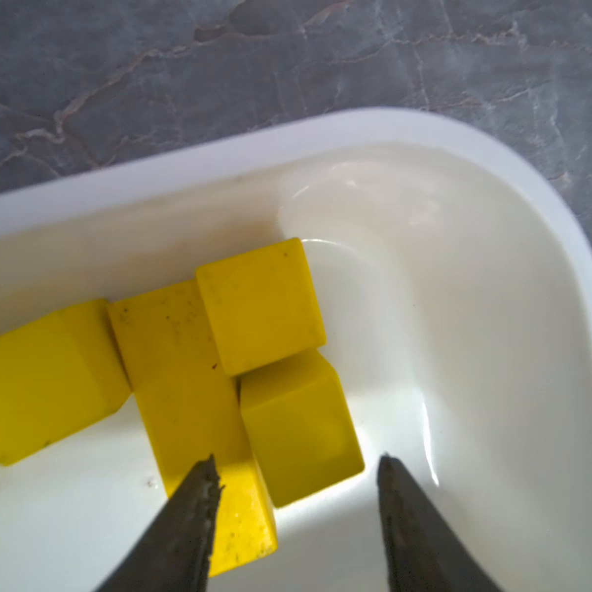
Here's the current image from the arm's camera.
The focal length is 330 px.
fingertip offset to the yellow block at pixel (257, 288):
0.9 centimeters to the left, 4.6 centimeters up, 2.3 centimeters forward.
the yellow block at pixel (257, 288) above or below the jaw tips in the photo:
Above.
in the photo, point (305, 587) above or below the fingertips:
Below.
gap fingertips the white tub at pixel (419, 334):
7.3 centimeters.
